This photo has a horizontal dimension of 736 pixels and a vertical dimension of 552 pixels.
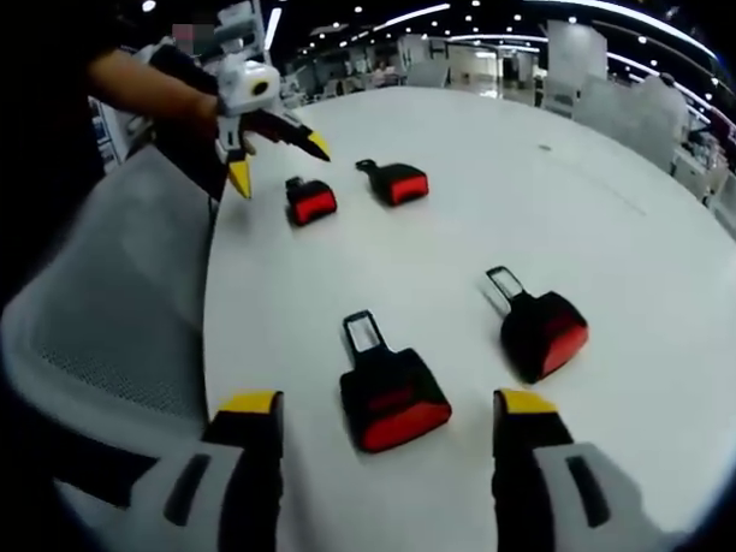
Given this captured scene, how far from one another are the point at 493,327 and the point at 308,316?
13.4cm

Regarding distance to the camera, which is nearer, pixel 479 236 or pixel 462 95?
pixel 479 236

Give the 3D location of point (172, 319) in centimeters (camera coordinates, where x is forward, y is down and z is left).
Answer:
(19.8, 4.2, 19.8)

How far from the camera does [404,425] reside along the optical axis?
103 mm

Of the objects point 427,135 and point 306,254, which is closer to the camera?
point 306,254

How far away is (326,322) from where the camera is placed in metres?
0.18

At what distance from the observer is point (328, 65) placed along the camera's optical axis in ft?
14.65

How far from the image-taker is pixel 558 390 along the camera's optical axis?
113 mm

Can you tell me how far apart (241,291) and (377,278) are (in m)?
0.13

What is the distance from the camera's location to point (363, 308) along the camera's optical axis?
18.5 cm

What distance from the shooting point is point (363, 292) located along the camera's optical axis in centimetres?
19.5

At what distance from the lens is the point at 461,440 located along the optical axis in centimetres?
11.0

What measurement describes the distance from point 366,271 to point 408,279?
0.118ft

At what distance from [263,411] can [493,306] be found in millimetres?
159

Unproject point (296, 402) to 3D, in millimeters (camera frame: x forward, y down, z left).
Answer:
(141, 79, 46)

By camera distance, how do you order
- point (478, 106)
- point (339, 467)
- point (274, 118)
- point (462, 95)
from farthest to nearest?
1. point (462, 95)
2. point (478, 106)
3. point (274, 118)
4. point (339, 467)

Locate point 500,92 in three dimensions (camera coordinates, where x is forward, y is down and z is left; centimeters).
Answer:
(388.4, -405.7, -284.3)

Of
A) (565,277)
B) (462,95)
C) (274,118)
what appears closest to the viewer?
(565,277)

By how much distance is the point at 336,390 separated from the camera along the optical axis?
5.69 inches

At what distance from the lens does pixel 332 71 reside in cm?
454.3

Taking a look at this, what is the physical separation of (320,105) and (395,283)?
140.6 centimetres

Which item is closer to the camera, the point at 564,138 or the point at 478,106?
the point at 564,138

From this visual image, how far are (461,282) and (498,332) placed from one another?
5.1 cm
